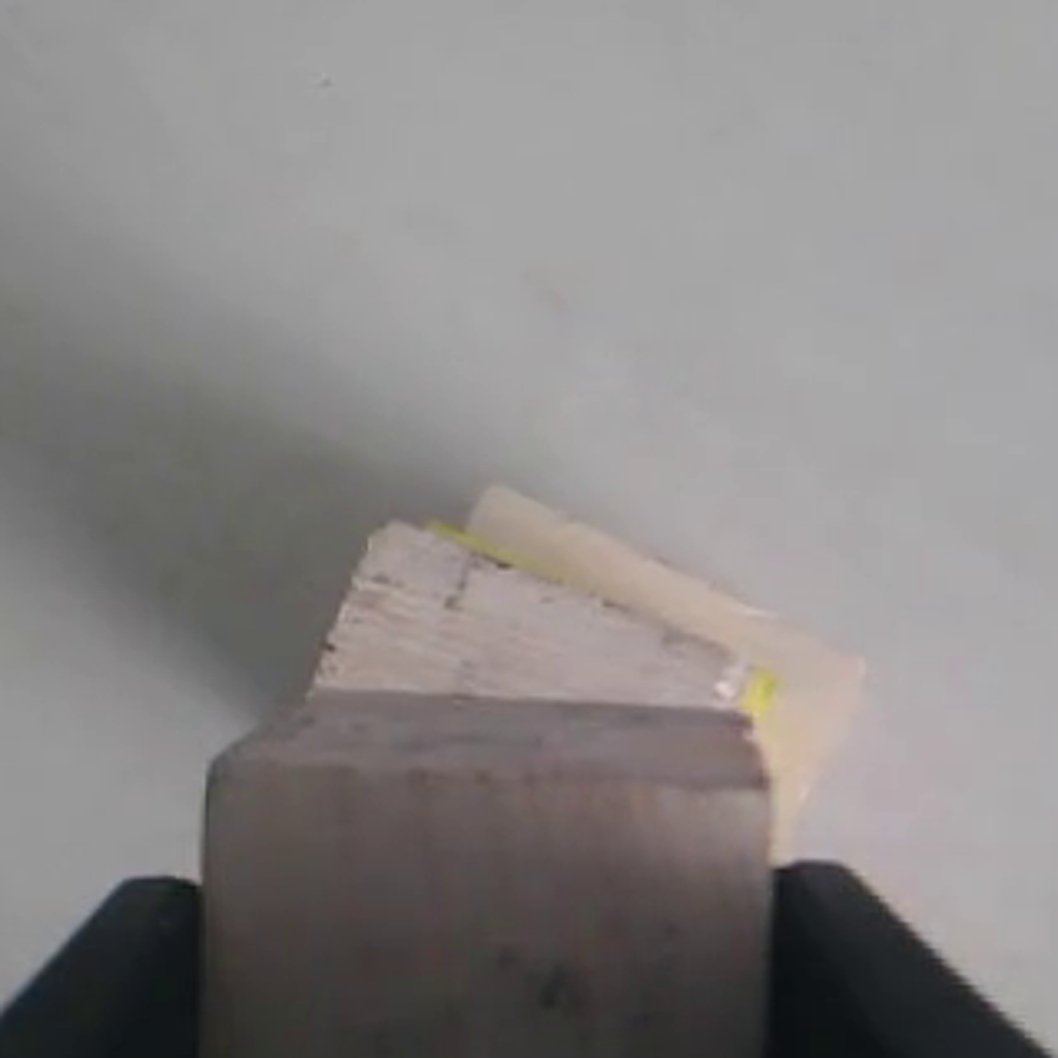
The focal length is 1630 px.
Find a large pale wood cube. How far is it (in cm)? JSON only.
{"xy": [485, 917], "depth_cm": 11.1}
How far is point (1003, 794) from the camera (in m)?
0.370
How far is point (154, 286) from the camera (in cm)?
42.4
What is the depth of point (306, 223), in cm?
41.8
